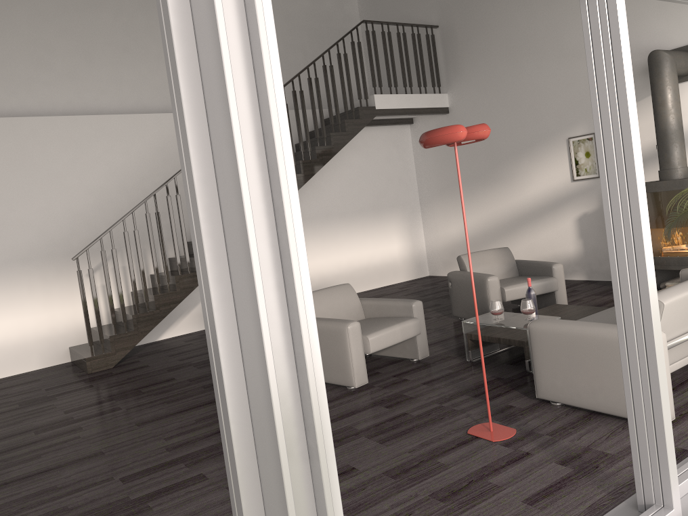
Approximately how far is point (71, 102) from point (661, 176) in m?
7.57

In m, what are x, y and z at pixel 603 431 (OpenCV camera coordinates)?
(1.44, 0.96, 3.38)

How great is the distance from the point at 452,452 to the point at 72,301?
5.65m

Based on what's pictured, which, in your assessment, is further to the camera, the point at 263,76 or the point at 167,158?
the point at 167,158

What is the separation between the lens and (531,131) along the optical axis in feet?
27.6

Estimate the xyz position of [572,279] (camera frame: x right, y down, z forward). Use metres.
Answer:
(3.14, 0.29, 8.28)

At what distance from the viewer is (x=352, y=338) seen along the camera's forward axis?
4646 mm

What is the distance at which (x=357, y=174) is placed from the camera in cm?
982

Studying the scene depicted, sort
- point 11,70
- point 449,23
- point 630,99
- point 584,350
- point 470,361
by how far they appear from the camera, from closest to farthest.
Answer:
point 630,99
point 584,350
point 470,361
point 11,70
point 449,23

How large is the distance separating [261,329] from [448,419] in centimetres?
280

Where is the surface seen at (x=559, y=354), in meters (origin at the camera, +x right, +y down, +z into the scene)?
(1.32, 0.59, 3.71)

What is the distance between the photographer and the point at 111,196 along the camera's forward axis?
25.1 ft

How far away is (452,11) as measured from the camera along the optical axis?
922 cm

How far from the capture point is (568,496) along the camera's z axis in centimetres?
275

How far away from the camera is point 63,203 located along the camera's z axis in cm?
734

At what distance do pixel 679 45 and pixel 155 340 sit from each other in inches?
286

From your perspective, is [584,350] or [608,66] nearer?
[608,66]

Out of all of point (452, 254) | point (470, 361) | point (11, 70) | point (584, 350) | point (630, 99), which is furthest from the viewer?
point (452, 254)

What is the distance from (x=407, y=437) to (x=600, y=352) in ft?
4.04

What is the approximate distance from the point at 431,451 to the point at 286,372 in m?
2.25

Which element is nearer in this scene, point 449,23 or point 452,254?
point 449,23

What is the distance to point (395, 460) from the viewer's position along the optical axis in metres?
3.37

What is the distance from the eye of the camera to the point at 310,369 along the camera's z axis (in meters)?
1.41
